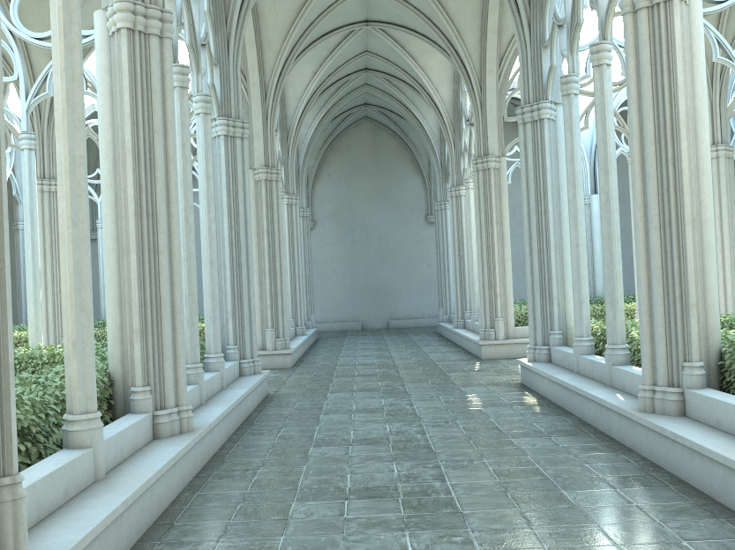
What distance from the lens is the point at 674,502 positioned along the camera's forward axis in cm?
532

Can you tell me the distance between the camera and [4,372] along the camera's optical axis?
3358 millimetres

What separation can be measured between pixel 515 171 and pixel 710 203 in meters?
22.4

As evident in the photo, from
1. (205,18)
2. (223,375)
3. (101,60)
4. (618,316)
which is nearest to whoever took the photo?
(101,60)

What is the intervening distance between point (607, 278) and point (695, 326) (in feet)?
6.63

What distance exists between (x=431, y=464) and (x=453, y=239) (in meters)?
14.3

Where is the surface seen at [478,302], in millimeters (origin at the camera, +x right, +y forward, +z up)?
(2682, 18988, -671)

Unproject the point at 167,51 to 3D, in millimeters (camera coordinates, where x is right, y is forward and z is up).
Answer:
(-1757, 6814, 1962)

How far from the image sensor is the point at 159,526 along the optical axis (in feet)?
17.2

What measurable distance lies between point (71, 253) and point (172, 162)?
1938 mm

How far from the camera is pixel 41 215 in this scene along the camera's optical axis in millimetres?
15773

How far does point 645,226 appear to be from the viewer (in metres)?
6.81

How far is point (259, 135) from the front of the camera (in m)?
15.8

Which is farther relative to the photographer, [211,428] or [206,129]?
[206,129]

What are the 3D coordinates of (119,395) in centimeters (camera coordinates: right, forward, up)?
(-213, 667, -104)

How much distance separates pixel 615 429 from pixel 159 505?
4.27 m

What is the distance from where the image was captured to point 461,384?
11.9 metres

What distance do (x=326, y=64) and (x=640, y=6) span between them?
44.2 feet

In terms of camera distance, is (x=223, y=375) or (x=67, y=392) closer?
(x=67, y=392)

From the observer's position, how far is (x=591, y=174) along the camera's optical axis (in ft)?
81.1

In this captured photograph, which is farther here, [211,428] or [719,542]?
[211,428]

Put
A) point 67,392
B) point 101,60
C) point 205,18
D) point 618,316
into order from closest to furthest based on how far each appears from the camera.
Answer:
point 67,392 → point 101,60 → point 618,316 → point 205,18

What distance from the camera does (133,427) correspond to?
19.6 ft
